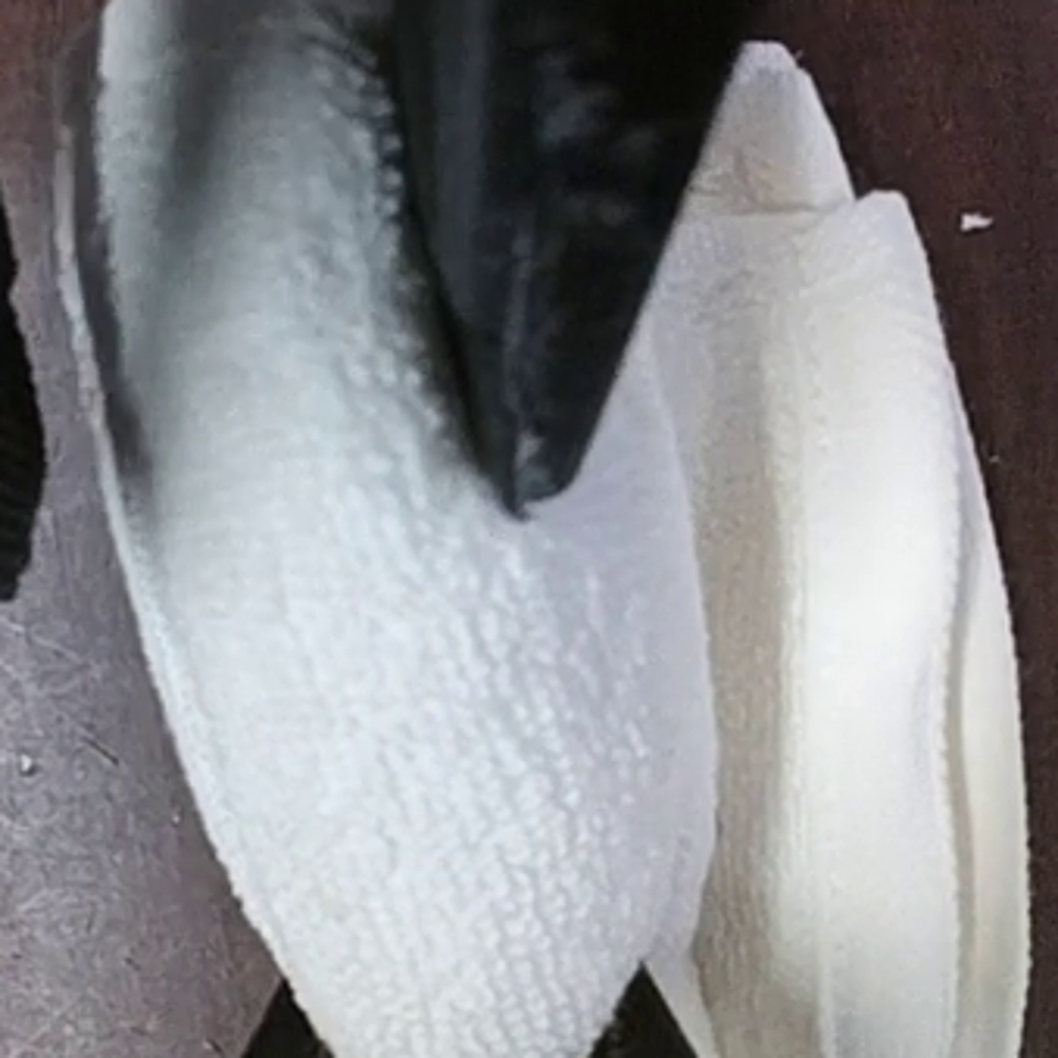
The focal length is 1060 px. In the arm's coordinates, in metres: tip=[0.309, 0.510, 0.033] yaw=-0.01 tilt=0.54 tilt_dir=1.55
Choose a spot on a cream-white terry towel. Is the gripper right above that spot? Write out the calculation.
Cream-white terry towel: at (622, 800)
Going straight down, the gripper lands at: (472, 972)
Error right in the image ≈ 0.010 m
Error up in the image ≈ 0.025 m
Image right, in the arm's axes = (cos(yaw), sin(yaw)) = (cos(-0.01), sin(-0.01)) = (1.000, -0.010)
Image up, in the arm's axes = (-sin(yaw), cos(yaw)) = (0.010, 1.000)
Move = error right × image right + error up × image up = 0.010 × (1.000, -0.010) + 0.025 × (0.010, 1.000) = (0.010, 0.025) m
New position = tip + move = (0.309, 0.510) + (0.010, 0.025) = (0.319, 0.535) m
Distance to move = √(0.010² + 0.025²) = 0.027 m
Lined up (within 0.02 m)? 0.027 ≥ 0.02, so no
